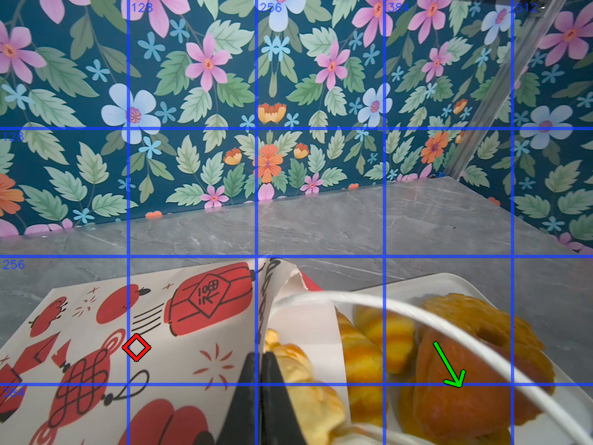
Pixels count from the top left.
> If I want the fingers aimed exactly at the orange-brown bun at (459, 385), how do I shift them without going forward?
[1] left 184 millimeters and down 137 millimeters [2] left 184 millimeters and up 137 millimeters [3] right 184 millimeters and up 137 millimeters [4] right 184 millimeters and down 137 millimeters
4
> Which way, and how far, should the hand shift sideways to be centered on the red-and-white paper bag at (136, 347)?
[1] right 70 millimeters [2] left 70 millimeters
2
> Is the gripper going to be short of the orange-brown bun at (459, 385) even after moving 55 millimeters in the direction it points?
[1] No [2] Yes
2
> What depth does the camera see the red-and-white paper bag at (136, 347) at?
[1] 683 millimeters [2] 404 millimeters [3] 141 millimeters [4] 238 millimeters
3
